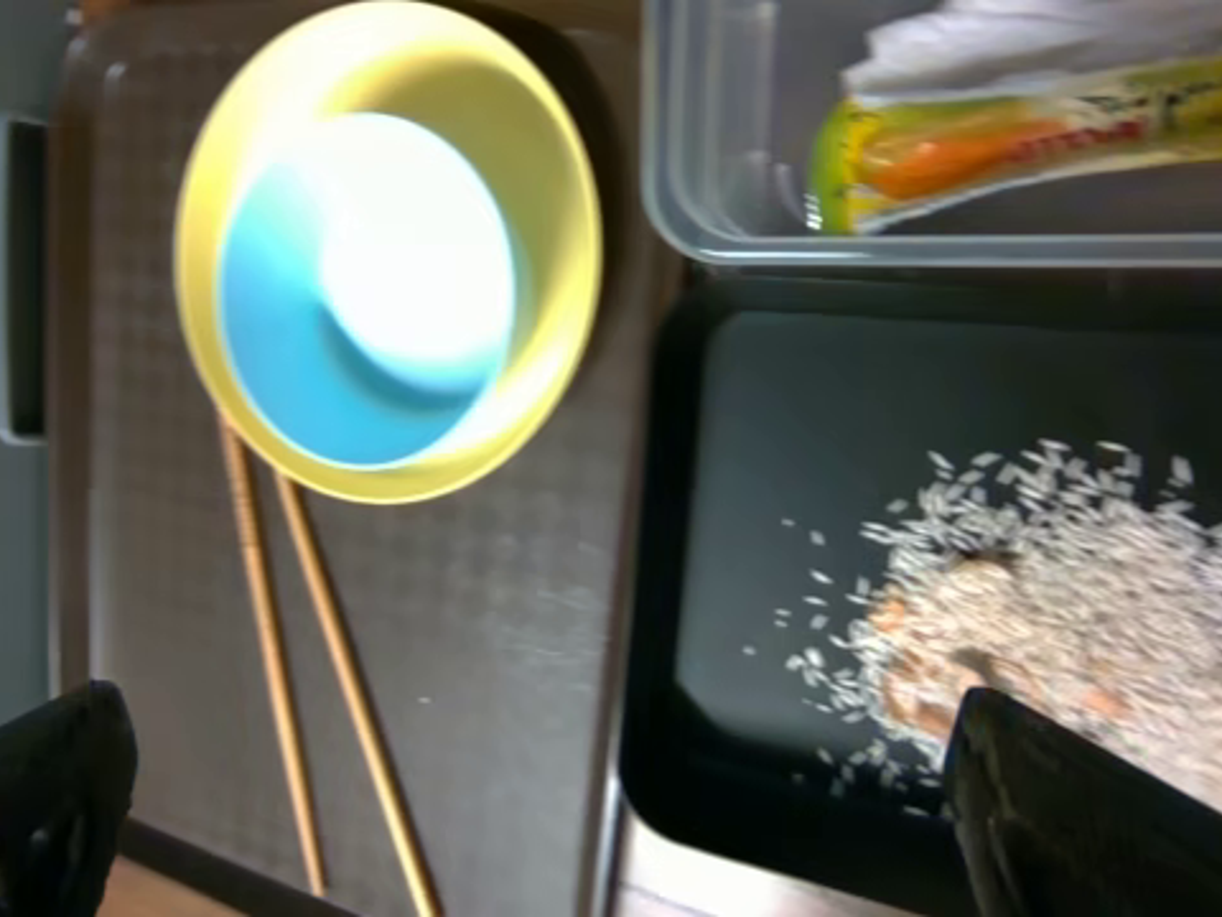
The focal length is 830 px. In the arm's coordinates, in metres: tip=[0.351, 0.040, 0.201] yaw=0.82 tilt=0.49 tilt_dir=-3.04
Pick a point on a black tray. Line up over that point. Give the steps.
Black tray: pixel (828, 378)
Going straight down, the gripper lands at: (755, 491)
Offset right in the picture ≈ 0.023 m
Offset up in the picture ≈ 0.039 m
Picture right, in the arm's axes = (cos(yaw), sin(yaw)) = (cos(0.82), sin(0.82)) = (0.682, 0.731)
Picture up, in the arm's axes = (-sin(yaw), cos(yaw)) = (-0.731, 0.682)
Move = offset right * picture right + offset up * picture up = 0.023 * (0.682, 0.731) + 0.039 * (-0.731, 0.682) = (-0.013, 0.043) m
Goal = tip + move = (0.351, 0.040) + (-0.013, 0.043) = (0.338, 0.083) m
Length of the move = sqrt((-0.013)^2 + 0.043^2) = 0.045 m
Lined up already (within 0.02 m)? 0.045 >= 0.02, so no
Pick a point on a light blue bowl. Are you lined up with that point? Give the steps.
Light blue bowl: pixel (365, 294)
Going straight down, the gripper lands at: (755, 491)
Offset right in the picture ≈ -0.156 m
Offset up in the picture ≈ 0.070 m
Picture right, in the arm's axes = (cos(yaw), sin(yaw)) = (cos(0.82), sin(0.82)) = (0.682, 0.731)
Picture up, in the arm's axes = (-sin(yaw), cos(yaw)) = (-0.731, 0.682)
Move = offset right * picture right + offset up * picture up = -0.156 * (0.682, 0.731) + 0.070 * (-0.731, 0.682) = (-0.158, -0.066) m
Goal = tip + move = (0.351, 0.040) + (-0.158, -0.066) = (0.193, -0.026) m
Length of the move = sqrt((-0.158)^2 + (-0.066)^2) = 0.171 m
Lined up (within 0.02 m)? 0.171 >= 0.02, so no
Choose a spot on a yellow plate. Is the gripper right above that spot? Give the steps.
Yellow plate: pixel (411, 62)
Going straight down, the gripper lands at: (755, 491)
Offset right in the picture ≈ -0.130 m
Offset up in the picture ≈ 0.155 m
Picture right, in the arm's axes = (cos(yaw), sin(yaw)) = (cos(0.82), sin(0.82)) = (0.682, 0.731)
Picture up, in the arm's axes = (-sin(yaw), cos(yaw)) = (-0.731, 0.682)
Move = offset right * picture right + offset up * picture up = -0.130 * (0.682, 0.731) + 0.155 * (-0.731, 0.682) = (-0.202, 0.011) m
Goal = tip + move = (0.351, 0.040) + (-0.202, 0.011) = (0.149, 0.051) m
Length of the move = sqrt((-0.202)^2 + 0.011^2) = 0.202 m
Lined up (within 0.02 m)? 0.202 >= 0.02, so no
